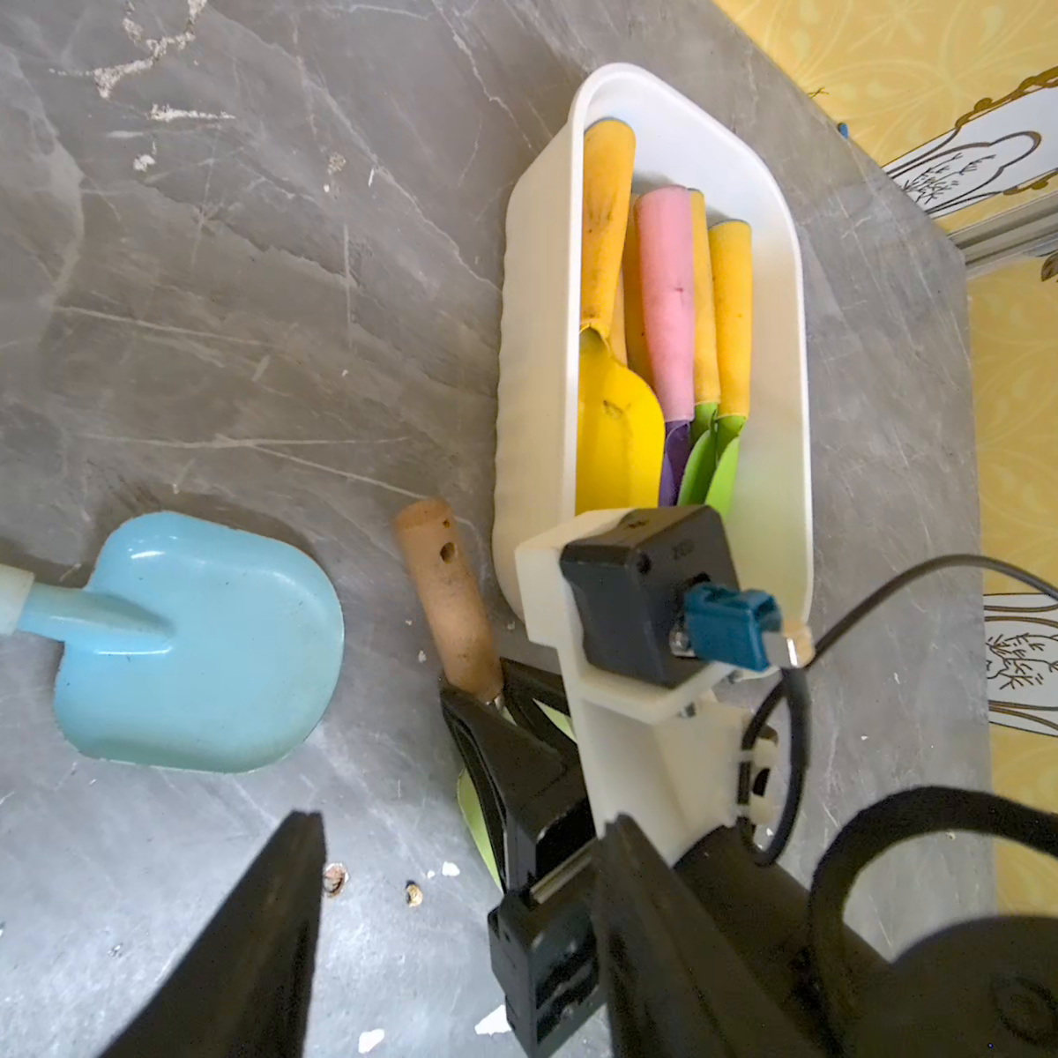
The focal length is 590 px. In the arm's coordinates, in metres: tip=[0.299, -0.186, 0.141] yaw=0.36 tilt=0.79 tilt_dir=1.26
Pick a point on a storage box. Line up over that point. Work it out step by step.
Storage box: at (521, 365)
Where the gripper would land: (248, 713)
Gap right in the picture ≈ 0.103 m
Gap up in the picture ≈ 0.129 m
Picture right, in the arm's axes = (cos(yaw), sin(yaw)) = (cos(0.36), sin(0.36)) = (0.936, 0.352)
Picture up, in the arm's axes = (-sin(yaw), cos(yaw)) = (-0.352, 0.936)
Move = gap right × picture right + gap up × picture up = 0.103 × (0.936, 0.352) + 0.129 × (-0.352, 0.936) = (0.051, 0.157) m
Target = tip + move = (0.299, -0.186) + (0.051, 0.157) = (0.350, -0.029) m
Length of the move = √(0.051² + 0.157²) = 0.165 m
Lined up to begin with (within 0.02 m)? 0.165 ≥ 0.02, so no
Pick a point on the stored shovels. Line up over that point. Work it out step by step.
Stored shovels: at (615, 429)
Where the gripper would land: (248, 713)
Gap right in the picture ≈ 0.129 m
Gap up in the picture ≈ 0.100 m
Picture right, in the arm's axes = (cos(yaw), sin(yaw)) = (cos(0.36), sin(0.36)) = (0.936, 0.352)
Picture up, in the arm's axes = (-sin(yaw), cos(yaw)) = (-0.352, 0.936)
Move = gap right × picture right + gap up × picture up = 0.129 × (0.936, 0.352) + 0.100 × (-0.352, 0.936) = (0.086, 0.139) m
Target = tip + move = (0.299, -0.186) + (0.086, 0.139) = (0.385, -0.047) m
Length of the move = √(0.086² + 0.139²) = 0.163 m
Lined up to begin with (within 0.02 m)? 0.163 ≥ 0.02, so no
